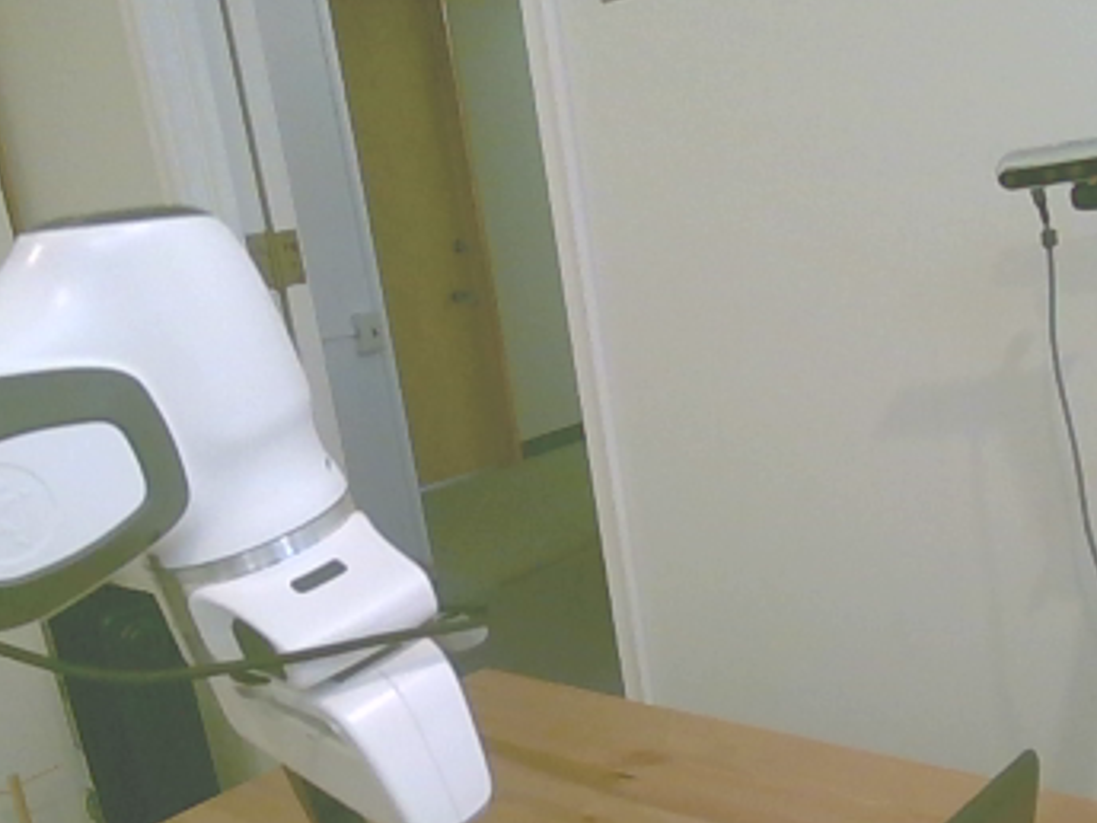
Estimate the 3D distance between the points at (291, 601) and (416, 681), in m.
0.059
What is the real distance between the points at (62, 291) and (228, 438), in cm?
7.7
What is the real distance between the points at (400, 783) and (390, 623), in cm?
6.2
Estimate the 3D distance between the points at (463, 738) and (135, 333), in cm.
19.7
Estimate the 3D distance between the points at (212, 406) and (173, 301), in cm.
4.1
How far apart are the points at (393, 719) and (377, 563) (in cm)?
6.8
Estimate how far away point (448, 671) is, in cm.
49.7
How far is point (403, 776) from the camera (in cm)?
48.2
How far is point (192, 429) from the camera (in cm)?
47.2
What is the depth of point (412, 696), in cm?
48.7
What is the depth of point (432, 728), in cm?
49.0
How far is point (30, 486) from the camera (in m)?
0.424
